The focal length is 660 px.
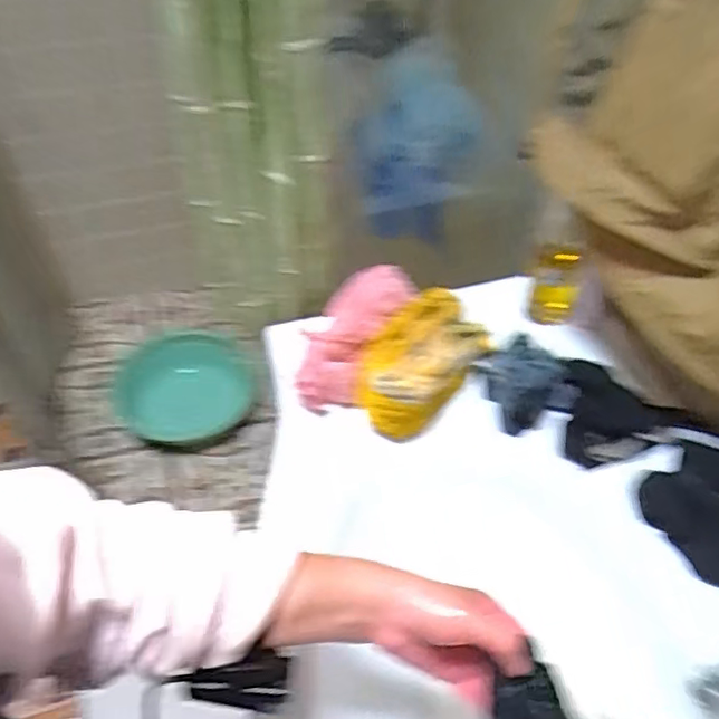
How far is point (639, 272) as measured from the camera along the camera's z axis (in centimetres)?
59.2

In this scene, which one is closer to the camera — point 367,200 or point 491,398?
point 491,398

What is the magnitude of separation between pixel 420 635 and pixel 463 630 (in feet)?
0.100

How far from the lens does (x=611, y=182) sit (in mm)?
562

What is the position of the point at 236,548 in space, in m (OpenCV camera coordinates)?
(-0.081, 0.125, 0.446)

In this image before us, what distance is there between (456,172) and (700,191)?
527mm

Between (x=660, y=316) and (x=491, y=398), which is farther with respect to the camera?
(x=491, y=398)

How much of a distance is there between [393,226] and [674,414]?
52.6 centimetres

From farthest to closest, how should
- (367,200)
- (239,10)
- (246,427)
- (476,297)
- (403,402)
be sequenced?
(246,427) > (367,200) > (476,297) > (403,402) > (239,10)

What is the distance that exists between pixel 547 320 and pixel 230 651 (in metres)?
0.575

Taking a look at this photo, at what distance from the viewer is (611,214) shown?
577 mm

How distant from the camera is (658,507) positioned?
626 millimetres

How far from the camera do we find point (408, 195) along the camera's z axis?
0.987 m

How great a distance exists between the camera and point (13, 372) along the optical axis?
1939 mm

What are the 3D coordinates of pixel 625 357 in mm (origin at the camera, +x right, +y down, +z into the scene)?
(333, -2, 806)

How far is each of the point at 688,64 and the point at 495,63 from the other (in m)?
0.425

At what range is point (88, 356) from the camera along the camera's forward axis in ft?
6.721

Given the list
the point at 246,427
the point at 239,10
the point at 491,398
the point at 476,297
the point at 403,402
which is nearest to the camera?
the point at 239,10

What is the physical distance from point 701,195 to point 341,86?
27.49 inches

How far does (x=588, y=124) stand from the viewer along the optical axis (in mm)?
573

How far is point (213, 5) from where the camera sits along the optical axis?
56.6 centimetres

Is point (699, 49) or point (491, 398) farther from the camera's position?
point (491, 398)

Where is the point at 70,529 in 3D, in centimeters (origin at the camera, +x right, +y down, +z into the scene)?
(-15.6, 9.2, 37.1)
